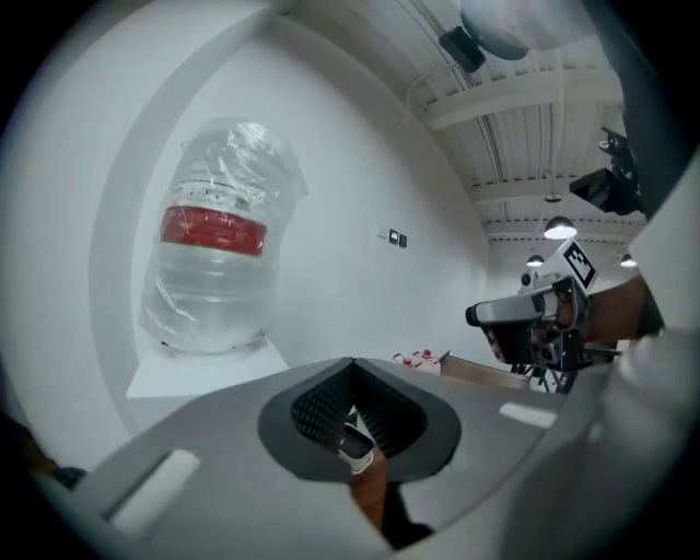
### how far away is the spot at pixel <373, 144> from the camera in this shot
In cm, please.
roughly 100.2 centimetres

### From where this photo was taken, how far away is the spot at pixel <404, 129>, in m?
roughly 1.222 metres

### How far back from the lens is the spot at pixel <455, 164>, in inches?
roughly 83.2 inches

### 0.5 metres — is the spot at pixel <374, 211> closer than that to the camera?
nope

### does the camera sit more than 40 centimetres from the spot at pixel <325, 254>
yep

